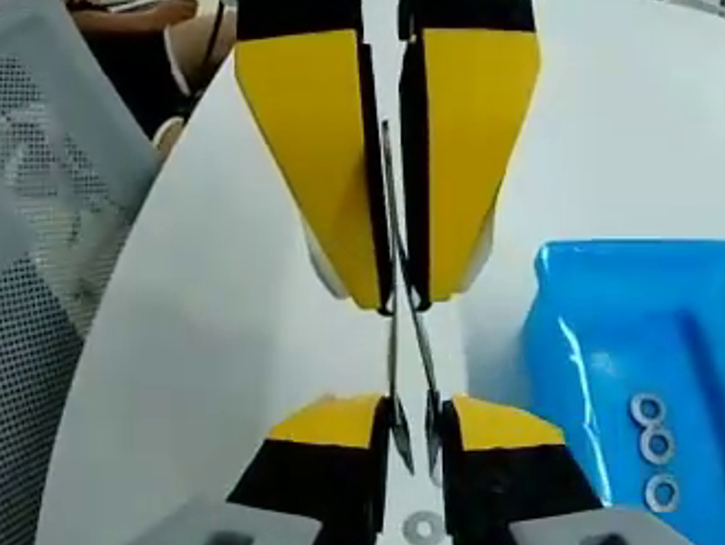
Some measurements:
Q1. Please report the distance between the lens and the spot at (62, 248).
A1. 26.2 centimeters

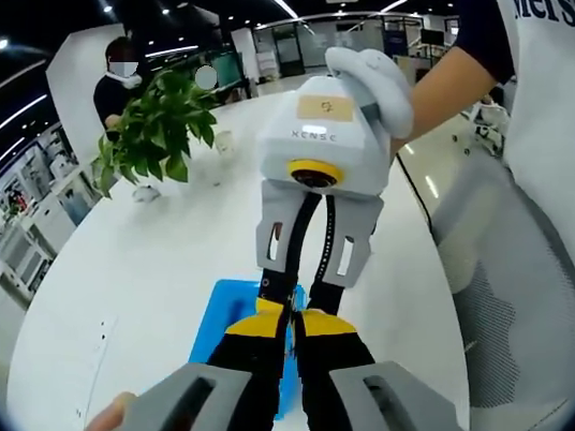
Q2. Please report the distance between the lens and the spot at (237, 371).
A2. 5.6 centimeters

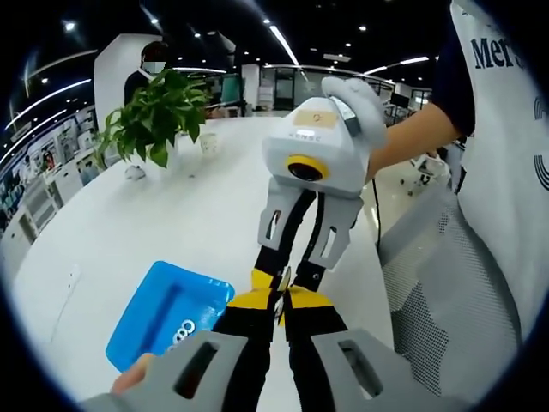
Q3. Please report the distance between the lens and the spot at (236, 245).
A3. 30.4 centimeters

